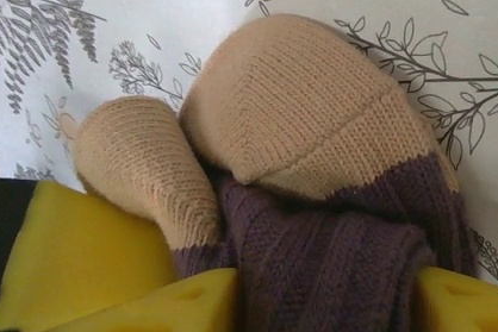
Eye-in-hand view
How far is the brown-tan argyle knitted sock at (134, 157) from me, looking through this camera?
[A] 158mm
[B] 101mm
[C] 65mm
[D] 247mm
[B]
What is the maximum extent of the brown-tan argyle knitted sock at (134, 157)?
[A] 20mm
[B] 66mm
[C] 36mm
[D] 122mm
[C]
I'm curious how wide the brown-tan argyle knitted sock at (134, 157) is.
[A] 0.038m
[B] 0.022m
[B]
